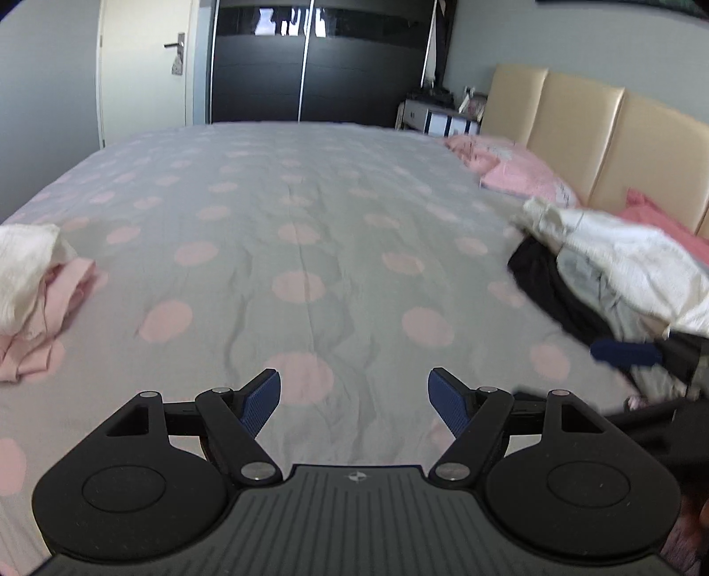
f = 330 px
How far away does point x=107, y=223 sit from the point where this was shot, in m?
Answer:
0.514 meters from the camera.
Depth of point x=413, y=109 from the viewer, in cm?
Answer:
Estimated at 186.3 centimeters.
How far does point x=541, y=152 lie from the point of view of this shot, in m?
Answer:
Estimated at 1.214 meters.
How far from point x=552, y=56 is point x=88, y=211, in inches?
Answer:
I'd say 75.4 inches.
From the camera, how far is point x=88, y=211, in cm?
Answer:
Point x=88, y=211 sits about 55.0 centimeters away.
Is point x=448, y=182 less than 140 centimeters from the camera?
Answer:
Yes.
